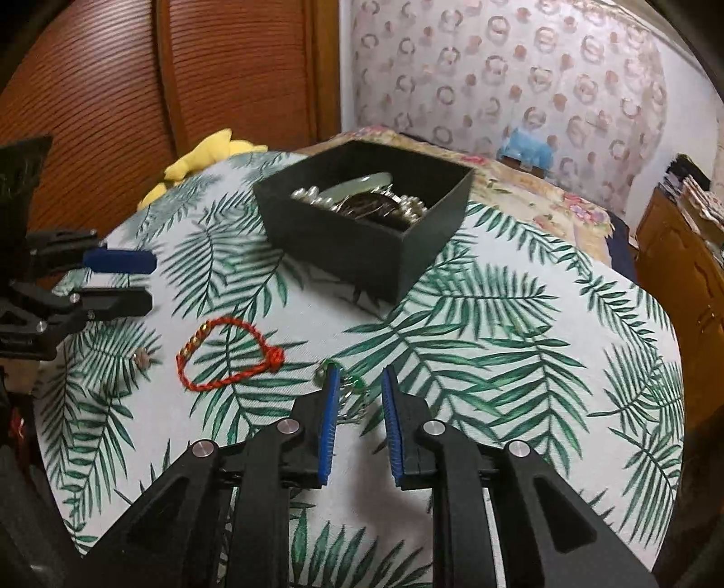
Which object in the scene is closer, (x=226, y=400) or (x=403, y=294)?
(x=226, y=400)

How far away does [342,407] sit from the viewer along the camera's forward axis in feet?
0.451

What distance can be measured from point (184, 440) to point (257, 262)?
0.474 feet

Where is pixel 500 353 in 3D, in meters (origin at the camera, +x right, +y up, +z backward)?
(0.086, -0.029, -0.154)

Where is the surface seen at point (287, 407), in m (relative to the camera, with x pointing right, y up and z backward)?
(-0.039, -0.054, -0.137)

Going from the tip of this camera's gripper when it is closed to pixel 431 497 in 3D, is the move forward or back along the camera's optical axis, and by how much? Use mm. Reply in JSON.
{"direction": "back", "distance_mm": 24}

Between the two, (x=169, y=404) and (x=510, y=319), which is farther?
(x=510, y=319)

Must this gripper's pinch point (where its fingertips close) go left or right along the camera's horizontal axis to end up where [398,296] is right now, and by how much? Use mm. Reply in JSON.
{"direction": "right", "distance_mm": 22}

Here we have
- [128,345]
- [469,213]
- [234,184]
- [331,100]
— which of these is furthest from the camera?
[331,100]

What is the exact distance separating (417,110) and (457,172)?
201.0 cm

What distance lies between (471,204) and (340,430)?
0.826 ft

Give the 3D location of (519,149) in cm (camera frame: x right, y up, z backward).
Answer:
(105.0, 102.7, -141.7)

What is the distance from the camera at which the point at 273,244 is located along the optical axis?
0.222 meters

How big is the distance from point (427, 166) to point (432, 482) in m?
0.233

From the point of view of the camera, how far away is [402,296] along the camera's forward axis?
178 mm

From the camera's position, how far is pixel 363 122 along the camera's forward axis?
1.971 m

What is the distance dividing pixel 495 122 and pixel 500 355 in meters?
1.993

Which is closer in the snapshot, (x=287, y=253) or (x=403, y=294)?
(x=403, y=294)

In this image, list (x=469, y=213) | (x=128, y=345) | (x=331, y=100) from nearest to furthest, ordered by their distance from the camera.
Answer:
(x=128, y=345) < (x=469, y=213) < (x=331, y=100)

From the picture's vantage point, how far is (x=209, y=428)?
0.417 ft

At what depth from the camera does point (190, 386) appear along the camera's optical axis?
14.2 cm

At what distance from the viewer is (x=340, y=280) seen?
0.196 meters

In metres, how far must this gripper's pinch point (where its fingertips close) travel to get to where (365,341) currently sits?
0.037

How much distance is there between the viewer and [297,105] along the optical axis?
1031 millimetres

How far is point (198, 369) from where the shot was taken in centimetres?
15.1

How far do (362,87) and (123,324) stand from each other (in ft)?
7.758

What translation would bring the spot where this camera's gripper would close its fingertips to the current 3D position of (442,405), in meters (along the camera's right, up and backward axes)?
(0.042, -0.016, -0.006)
